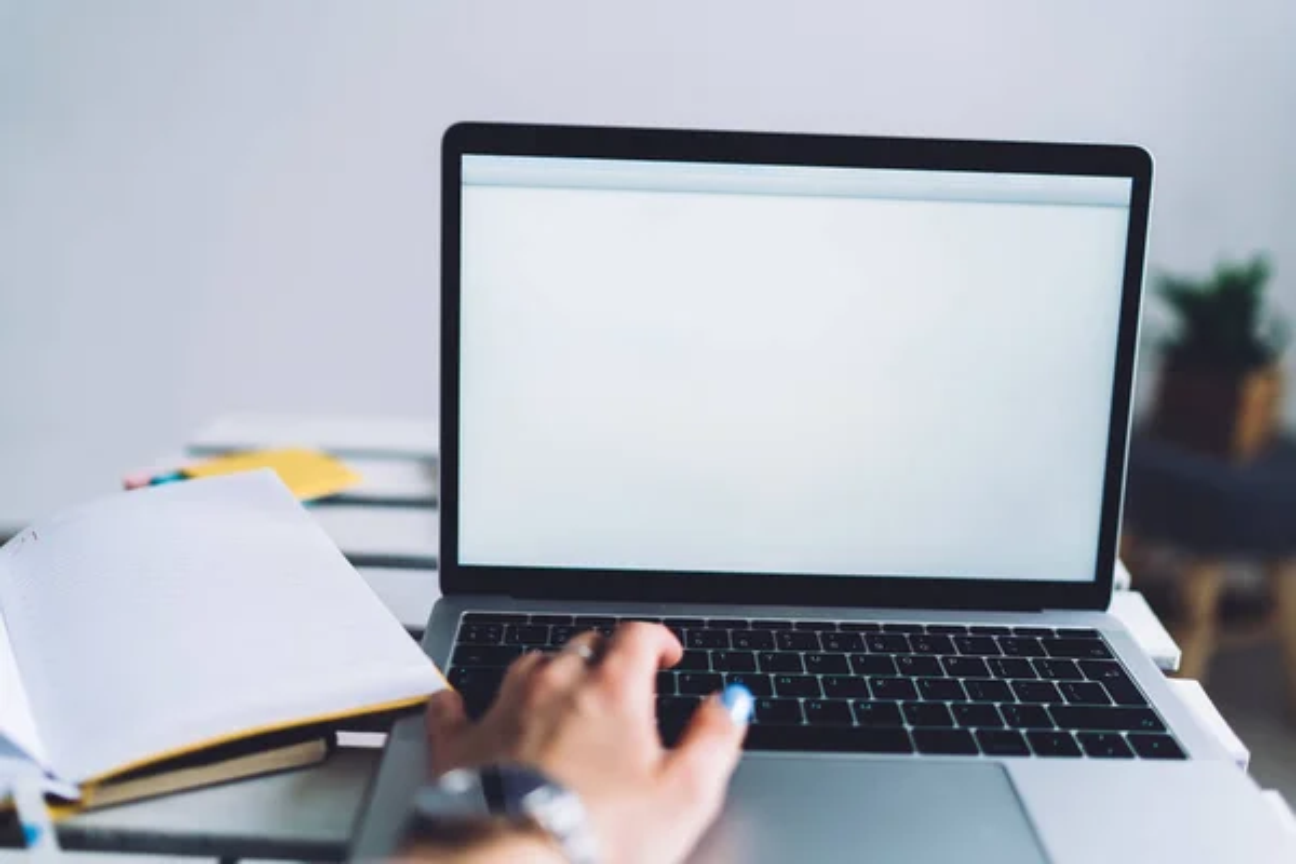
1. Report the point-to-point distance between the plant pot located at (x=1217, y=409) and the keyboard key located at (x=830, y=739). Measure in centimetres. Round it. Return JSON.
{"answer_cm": 101}
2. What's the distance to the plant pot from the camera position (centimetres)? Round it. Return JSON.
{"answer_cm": 158}
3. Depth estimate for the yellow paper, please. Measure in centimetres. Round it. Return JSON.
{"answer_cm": 97}
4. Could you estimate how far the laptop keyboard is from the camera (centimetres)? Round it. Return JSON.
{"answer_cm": 71}
